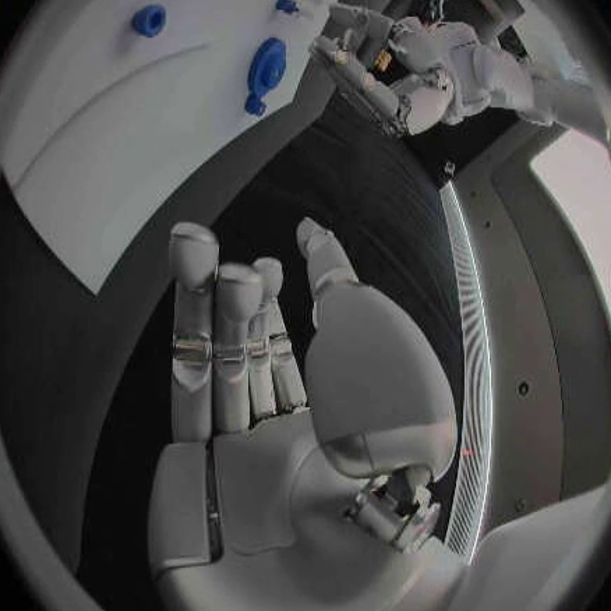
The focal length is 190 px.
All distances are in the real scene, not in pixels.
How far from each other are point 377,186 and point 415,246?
1.548ft

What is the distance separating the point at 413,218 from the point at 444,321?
74.4cm

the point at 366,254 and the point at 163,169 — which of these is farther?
the point at 366,254

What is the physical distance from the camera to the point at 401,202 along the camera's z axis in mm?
1366

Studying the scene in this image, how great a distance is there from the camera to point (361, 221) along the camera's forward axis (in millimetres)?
1051

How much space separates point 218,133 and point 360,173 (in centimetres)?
135.6

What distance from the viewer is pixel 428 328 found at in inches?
39.99

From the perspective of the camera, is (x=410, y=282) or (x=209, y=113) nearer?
(x=209, y=113)

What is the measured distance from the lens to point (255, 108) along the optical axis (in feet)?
0.565

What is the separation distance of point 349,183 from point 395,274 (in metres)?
0.572

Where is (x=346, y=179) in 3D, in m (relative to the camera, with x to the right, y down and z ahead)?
(0.277, -0.684, 1.136)

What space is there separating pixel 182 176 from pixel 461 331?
177.9 centimetres

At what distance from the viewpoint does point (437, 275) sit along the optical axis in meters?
1.269

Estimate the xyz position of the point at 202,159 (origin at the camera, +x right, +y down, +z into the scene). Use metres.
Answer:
(-0.116, -0.130, 0.167)

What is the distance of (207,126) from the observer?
5.47 inches

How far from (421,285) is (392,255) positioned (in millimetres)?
287

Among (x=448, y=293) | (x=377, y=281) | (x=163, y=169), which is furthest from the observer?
(x=448, y=293)

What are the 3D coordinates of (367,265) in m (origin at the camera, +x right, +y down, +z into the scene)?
(0.328, -0.169, 0.947)

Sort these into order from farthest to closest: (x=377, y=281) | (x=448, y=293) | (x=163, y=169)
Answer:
(x=448, y=293), (x=377, y=281), (x=163, y=169)

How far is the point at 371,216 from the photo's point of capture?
1109 millimetres

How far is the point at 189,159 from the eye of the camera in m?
0.145

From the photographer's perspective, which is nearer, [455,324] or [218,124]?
[218,124]

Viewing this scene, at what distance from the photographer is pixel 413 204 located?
1479 millimetres
